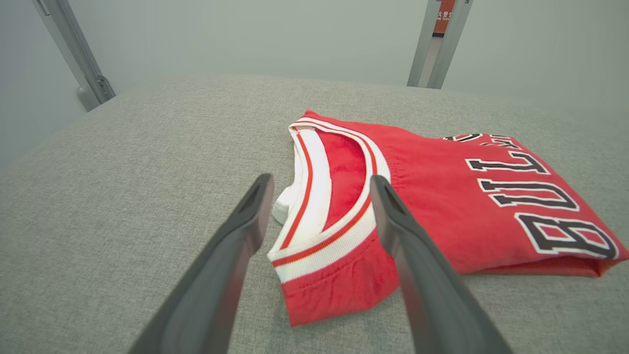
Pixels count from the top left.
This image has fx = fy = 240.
Q: In this image, which is closer: point [302, 128] or point [533, 306]?
A: point [533, 306]
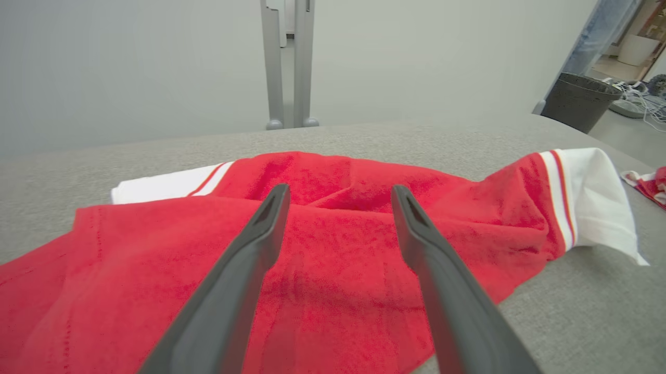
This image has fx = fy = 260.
Q: In this image, which is closer: point [115, 159] or point [406, 324]?
A: point [406, 324]
